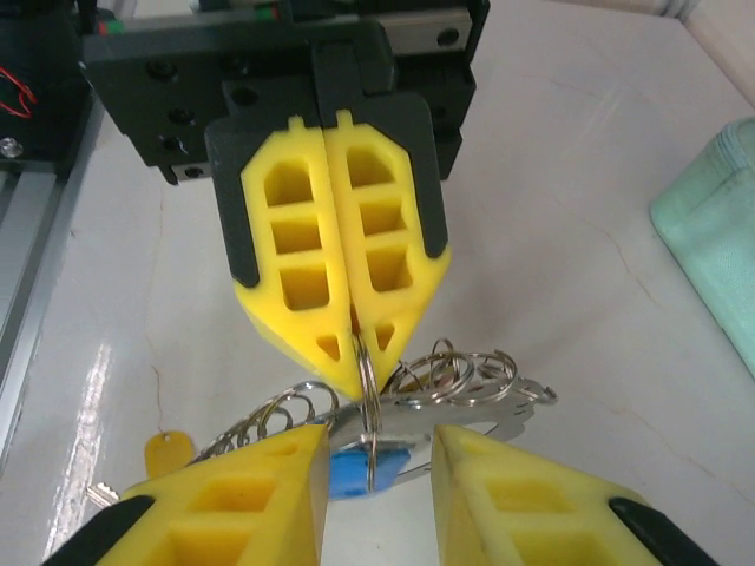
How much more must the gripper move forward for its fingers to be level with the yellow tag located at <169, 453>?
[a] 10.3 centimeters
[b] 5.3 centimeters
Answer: a
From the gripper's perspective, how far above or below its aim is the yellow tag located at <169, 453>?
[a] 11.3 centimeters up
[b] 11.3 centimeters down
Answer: b
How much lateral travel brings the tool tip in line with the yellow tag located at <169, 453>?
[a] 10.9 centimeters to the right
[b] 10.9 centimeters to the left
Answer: b
